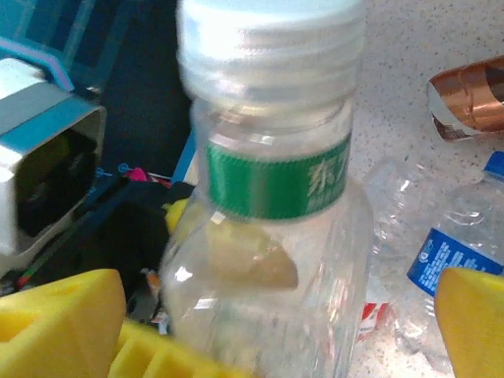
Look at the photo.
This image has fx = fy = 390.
1. Would someone who claims the bottle at [475, 234] lies right of the image centre be mistaken?
no
2. To pan the camera from the bottle at [475, 234] toward the white cap at [266, 40], which way should it not turn, right or left?
right
